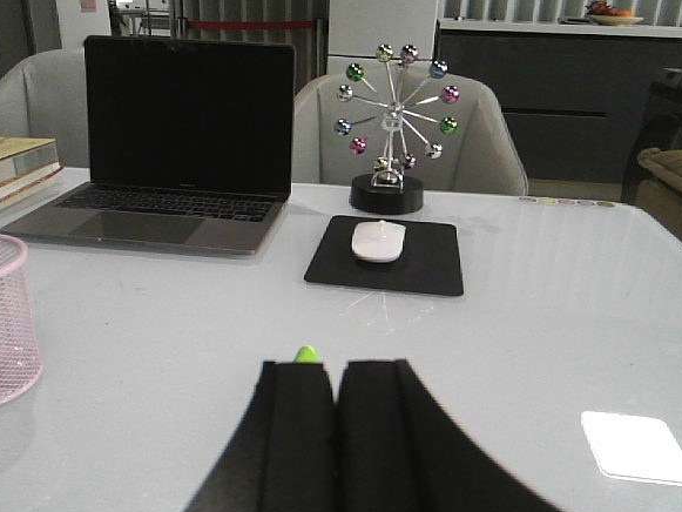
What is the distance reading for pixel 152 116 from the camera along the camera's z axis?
813mm

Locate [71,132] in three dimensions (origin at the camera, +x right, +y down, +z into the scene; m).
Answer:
(-0.564, -0.259, 1.199)

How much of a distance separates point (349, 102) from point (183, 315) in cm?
65.3

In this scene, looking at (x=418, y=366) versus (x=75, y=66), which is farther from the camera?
(x=75, y=66)

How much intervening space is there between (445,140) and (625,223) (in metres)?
0.34

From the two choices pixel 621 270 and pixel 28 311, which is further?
pixel 621 270

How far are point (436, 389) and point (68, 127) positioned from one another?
1.06 m

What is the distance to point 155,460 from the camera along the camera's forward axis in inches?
14.13

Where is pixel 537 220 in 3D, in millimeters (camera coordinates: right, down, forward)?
(264, -48, 788)

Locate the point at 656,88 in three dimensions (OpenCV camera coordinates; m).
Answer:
(1.107, -0.587, 2.067)

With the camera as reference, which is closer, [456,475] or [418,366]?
[456,475]

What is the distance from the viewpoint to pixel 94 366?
0.45 metres

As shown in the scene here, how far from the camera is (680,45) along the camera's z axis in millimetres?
3047

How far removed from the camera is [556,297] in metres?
0.58

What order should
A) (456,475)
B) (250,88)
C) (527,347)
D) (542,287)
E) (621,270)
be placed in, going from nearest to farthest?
(456,475) → (527,347) → (542,287) → (621,270) → (250,88)

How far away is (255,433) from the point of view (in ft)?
0.30

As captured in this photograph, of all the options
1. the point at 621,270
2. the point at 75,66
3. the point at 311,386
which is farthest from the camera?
the point at 75,66

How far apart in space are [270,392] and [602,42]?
348.5 cm

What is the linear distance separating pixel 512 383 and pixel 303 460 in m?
0.39

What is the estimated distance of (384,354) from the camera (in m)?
0.48

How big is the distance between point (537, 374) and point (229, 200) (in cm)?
47.8

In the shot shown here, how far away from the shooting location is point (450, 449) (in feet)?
0.28

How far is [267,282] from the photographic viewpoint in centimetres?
58.7
